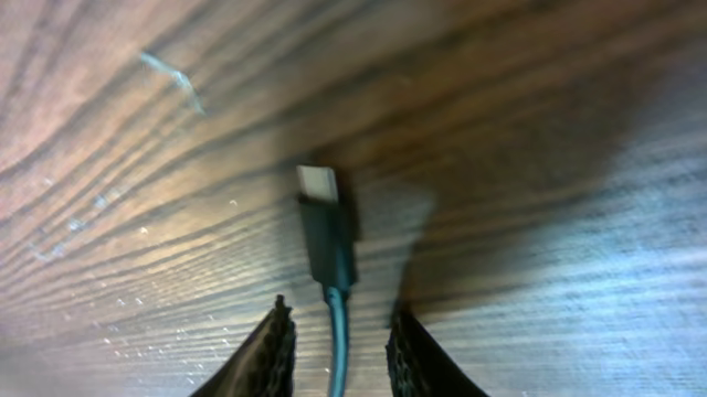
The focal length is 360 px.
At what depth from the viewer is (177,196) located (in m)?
0.10

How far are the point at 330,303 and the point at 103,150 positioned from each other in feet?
0.24

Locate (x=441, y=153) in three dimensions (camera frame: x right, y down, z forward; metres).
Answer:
(0.017, -0.008, 0.066)

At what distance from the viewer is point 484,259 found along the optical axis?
7.7 cm

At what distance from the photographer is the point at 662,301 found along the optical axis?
6.9 centimetres

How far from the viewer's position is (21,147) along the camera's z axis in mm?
105

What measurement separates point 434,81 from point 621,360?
0.08 metres

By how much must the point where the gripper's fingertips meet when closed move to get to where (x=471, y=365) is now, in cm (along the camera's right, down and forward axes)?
(3.4, 1.2, 0.4)

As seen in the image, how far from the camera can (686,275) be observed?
0.212 feet

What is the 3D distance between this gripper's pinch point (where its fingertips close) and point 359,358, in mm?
26

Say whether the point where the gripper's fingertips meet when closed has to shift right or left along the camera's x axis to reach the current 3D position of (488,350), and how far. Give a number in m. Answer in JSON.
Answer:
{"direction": "right", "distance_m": 0.036}

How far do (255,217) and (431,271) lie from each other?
45 mm

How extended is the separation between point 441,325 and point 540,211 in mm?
43

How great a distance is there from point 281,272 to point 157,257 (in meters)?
0.05

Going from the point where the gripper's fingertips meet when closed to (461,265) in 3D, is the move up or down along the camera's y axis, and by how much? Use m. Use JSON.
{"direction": "up", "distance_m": 0.020}

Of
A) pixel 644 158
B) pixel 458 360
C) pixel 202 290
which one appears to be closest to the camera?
pixel 644 158

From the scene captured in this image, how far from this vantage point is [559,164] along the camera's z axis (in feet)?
0.20

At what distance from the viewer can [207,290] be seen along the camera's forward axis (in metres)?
0.12

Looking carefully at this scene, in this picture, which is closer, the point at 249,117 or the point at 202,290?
the point at 249,117

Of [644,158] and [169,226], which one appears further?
[169,226]

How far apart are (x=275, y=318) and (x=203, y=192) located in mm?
37

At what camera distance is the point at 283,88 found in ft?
0.22

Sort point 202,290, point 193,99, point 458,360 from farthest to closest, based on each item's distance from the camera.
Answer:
point 202,290 > point 458,360 > point 193,99

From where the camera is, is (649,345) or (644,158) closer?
(644,158)

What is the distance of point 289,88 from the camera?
0.07 metres

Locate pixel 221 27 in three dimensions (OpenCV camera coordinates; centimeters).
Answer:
(-2.3, -3.1, 6.5)

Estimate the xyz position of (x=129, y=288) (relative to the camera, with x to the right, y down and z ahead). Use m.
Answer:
(-0.084, 0.035, 0.136)
